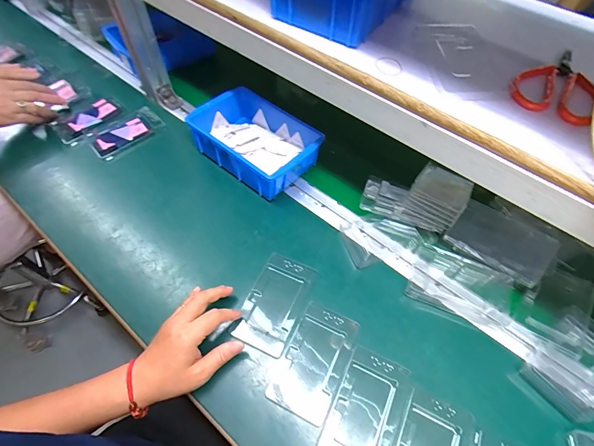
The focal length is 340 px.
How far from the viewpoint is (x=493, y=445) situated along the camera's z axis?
0.371 meters

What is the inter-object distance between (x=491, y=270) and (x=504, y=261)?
21 mm

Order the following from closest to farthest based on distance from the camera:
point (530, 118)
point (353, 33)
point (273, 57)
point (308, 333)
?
point (530, 118)
point (353, 33)
point (308, 333)
point (273, 57)

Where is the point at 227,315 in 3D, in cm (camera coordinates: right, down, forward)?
(-8.4, 11.2, 40.9)

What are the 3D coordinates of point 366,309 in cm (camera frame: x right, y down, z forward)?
(9.3, 11.7, 45.5)

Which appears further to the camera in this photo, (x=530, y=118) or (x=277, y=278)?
(x=277, y=278)

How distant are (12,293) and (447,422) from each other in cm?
135.5

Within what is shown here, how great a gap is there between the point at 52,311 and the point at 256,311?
102.3 cm

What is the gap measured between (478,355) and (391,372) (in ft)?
0.379

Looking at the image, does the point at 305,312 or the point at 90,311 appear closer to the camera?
the point at 305,312

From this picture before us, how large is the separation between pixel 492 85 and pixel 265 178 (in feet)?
0.987

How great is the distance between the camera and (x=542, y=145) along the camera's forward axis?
31.5 cm

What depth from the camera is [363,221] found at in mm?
531

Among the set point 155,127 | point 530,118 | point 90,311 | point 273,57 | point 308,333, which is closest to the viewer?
point 530,118

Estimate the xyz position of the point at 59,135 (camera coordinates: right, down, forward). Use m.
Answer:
(-0.454, -0.167, 0.645)

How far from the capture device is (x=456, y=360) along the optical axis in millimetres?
418

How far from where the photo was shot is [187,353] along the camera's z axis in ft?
1.203

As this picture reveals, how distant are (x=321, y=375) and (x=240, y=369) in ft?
0.327

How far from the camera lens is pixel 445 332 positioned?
44.0 centimetres

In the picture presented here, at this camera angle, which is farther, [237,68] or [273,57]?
[237,68]

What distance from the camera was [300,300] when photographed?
1.492 feet

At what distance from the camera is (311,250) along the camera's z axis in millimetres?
499

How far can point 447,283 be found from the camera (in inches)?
19.31
